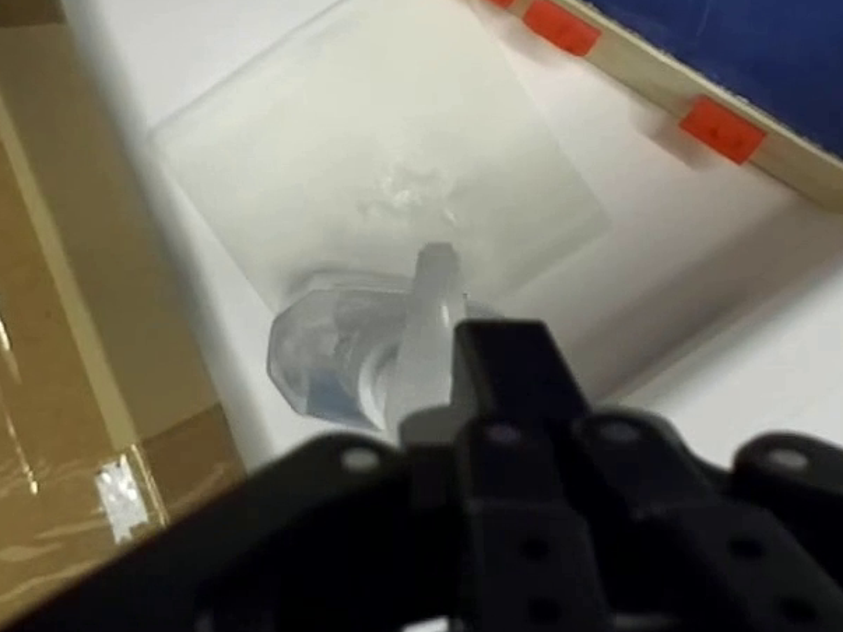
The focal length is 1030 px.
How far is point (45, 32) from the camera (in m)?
0.336
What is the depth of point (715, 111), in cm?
34.6
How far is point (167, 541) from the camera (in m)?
0.106
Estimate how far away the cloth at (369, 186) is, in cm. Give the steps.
Real size ≈ 12.5 cm
Endpoints: (244, 274), (520, 81)
Apparent size = sqrt((520 - 244)^2 + (274 - 81)^2) = 337 px
Depth = focal length * real size / apparent size = 1030 * 12.5 / 337 = 38.2 cm
